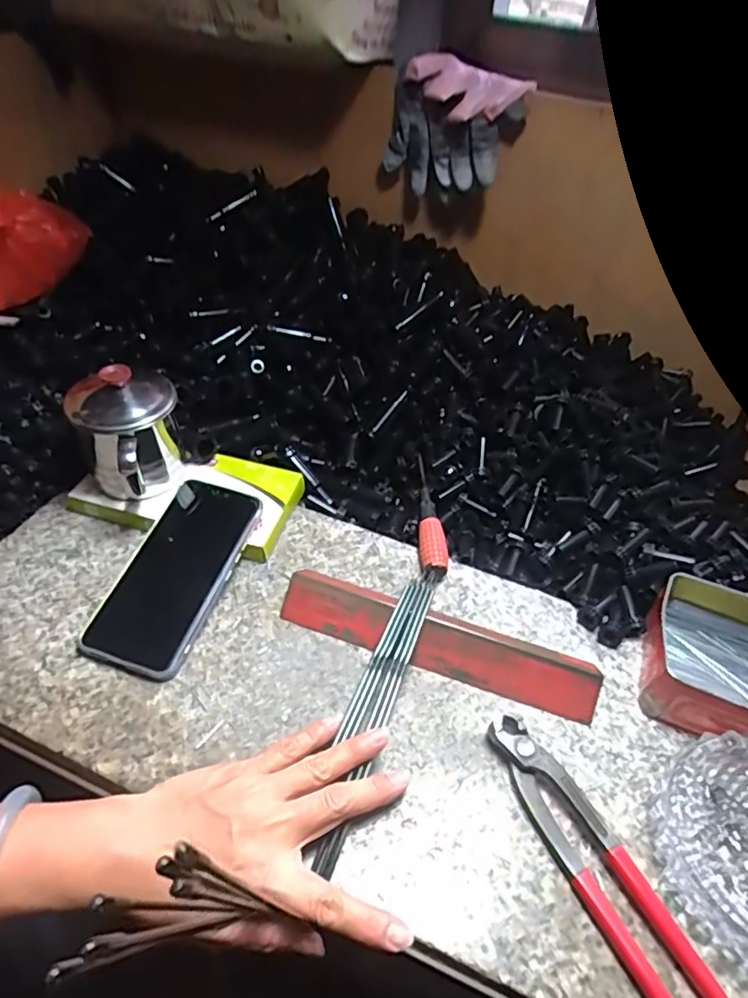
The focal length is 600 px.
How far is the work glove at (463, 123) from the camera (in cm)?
57.1
